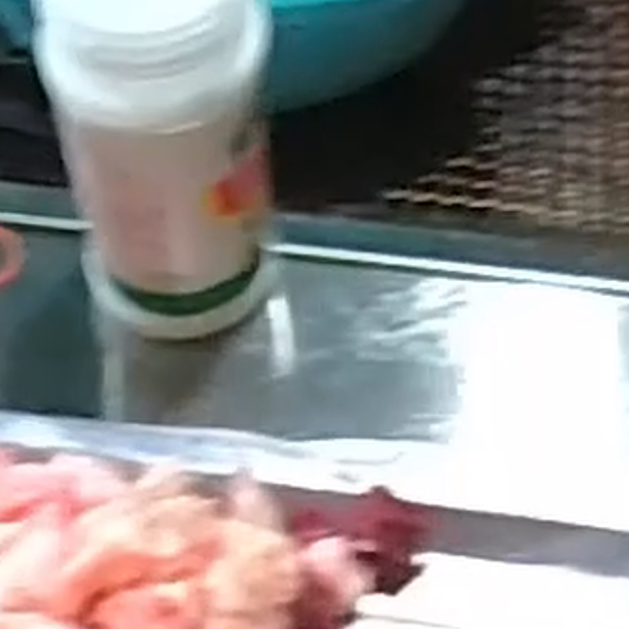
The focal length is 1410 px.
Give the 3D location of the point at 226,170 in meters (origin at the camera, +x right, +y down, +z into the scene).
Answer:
(-0.027, -0.044, 0.429)

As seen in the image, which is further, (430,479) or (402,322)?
(402,322)

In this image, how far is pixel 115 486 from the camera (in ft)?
1.394

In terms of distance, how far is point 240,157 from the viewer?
0.431 m

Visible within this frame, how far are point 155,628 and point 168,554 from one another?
0.020m

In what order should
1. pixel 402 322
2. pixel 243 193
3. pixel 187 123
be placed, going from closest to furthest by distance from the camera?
pixel 187 123
pixel 243 193
pixel 402 322

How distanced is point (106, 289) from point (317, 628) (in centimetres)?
15.0

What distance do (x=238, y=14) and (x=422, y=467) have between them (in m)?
0.159

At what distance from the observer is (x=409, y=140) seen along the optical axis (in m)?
0.675

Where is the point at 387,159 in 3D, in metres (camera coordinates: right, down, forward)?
(0.034, -0.074, 0.671)

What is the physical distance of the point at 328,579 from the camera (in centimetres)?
41.9

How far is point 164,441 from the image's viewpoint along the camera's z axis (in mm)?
456

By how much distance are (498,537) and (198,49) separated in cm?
17.6

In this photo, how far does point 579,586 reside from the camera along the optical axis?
1.450ft

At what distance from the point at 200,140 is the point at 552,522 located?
0.159 meters

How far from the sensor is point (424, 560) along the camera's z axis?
17.62 inches

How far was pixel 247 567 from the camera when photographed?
0.400m

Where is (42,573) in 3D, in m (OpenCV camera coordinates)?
(-0.076, 0.072, 0.390)

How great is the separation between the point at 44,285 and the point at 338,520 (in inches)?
6.68

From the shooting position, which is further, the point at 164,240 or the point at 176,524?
the point at 164,240

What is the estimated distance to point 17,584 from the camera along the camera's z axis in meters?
0.388

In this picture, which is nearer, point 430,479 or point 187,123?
point 187,123

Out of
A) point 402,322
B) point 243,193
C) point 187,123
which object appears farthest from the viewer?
point 402,322
